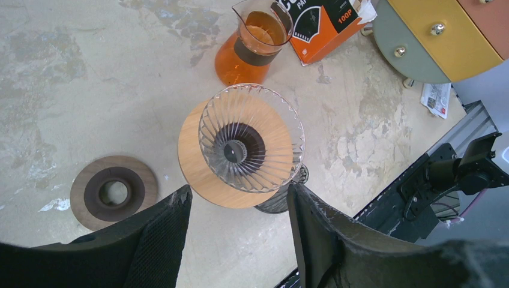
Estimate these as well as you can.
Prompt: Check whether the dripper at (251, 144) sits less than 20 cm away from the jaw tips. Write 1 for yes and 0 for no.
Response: 1

